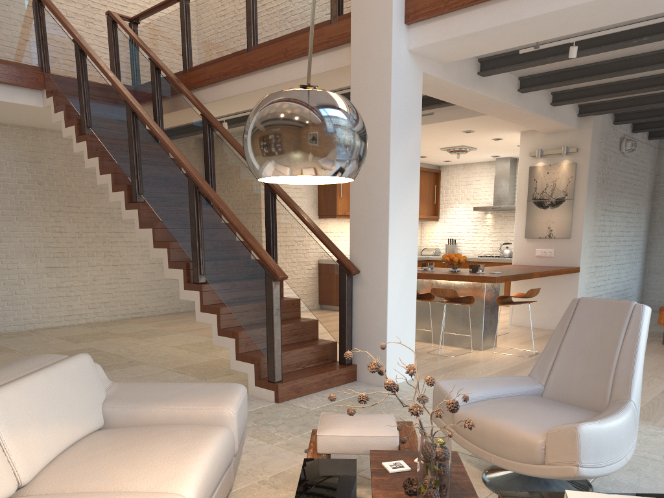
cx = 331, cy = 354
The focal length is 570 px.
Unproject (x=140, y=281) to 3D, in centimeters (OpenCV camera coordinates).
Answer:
(-323, -122, 952)

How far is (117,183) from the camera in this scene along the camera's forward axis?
5.95 meters

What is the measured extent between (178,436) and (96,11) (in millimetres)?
8447

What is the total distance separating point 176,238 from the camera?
17.7 ft

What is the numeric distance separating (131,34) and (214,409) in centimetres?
603

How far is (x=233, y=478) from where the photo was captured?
2995 millimetres

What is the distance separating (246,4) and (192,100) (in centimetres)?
112

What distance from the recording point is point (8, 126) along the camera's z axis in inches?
306

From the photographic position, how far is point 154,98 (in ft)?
22.2

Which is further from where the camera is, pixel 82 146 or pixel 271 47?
pixel 82 146

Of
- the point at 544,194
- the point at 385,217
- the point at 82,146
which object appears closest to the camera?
the point at 385,217

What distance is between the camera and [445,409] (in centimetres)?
322

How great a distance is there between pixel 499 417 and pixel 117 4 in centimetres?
903

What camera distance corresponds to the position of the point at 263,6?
19.0 feet

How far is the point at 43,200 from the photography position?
8231 mm

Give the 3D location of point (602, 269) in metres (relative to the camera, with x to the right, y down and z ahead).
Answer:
(4.08, -1.28, 8.55)

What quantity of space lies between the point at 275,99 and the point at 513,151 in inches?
386

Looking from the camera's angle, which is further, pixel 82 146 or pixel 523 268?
pixel 523 268

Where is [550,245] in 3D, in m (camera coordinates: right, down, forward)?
(3.13, -1.56, 8.09)

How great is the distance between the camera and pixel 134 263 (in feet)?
30.8

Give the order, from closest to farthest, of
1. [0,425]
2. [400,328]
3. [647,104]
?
[0,425]
[400,328]
[647,104]

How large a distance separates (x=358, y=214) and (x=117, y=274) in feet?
18.3

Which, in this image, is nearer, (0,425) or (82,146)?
(0,425)
